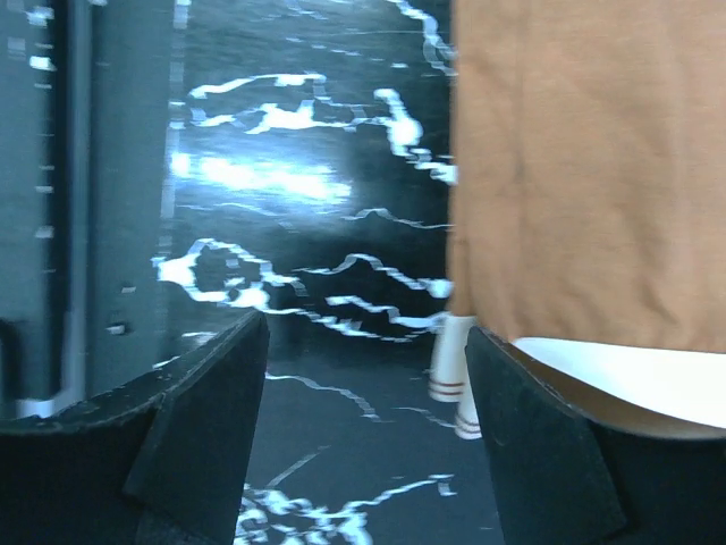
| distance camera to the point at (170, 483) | 7.8 centimetres |
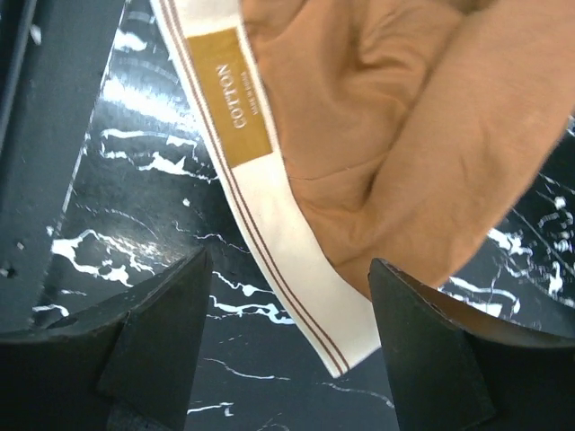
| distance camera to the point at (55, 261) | 17.8 centimetres |
